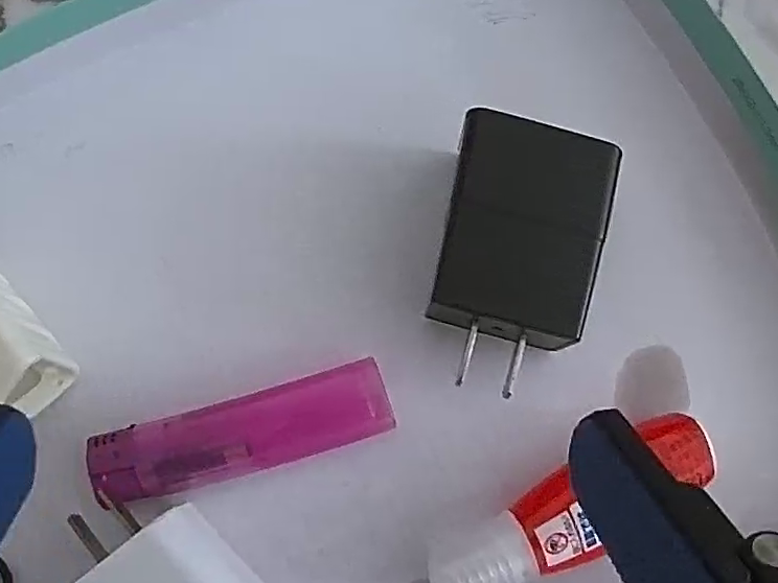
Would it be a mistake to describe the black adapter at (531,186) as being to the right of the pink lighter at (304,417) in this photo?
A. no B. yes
A.

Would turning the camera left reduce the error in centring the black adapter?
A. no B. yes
A.

